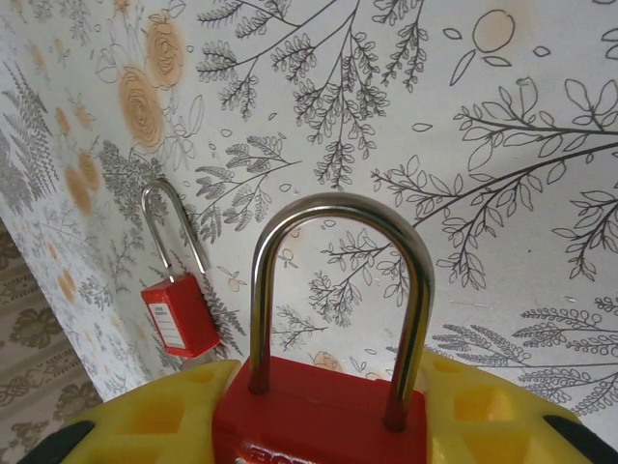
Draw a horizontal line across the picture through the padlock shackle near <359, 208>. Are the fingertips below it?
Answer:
yep
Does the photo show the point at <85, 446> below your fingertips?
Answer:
yep
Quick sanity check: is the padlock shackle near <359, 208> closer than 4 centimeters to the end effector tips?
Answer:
nope
